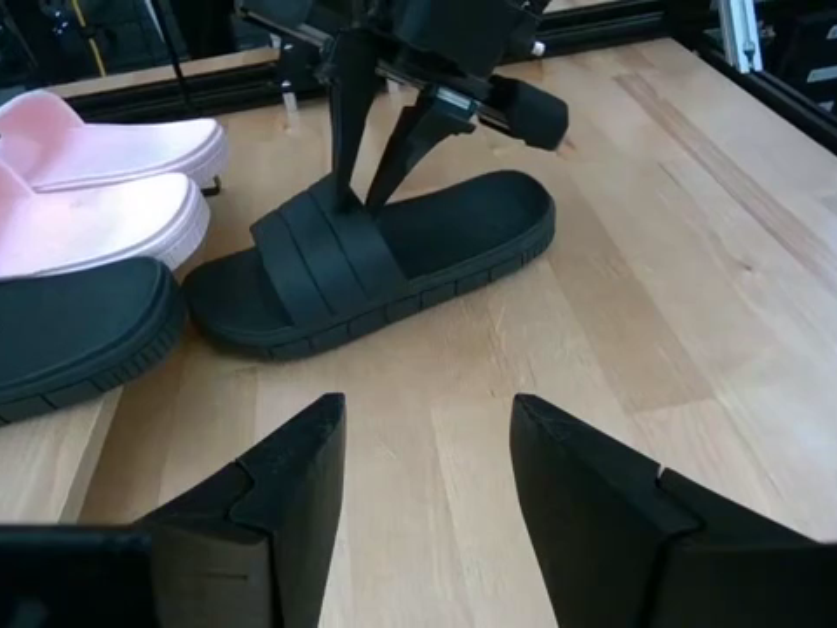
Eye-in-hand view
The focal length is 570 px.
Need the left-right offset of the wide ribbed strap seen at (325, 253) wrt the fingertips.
41 mm left or so.
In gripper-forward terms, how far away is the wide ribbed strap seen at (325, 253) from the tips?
211 mm along the approach axis.
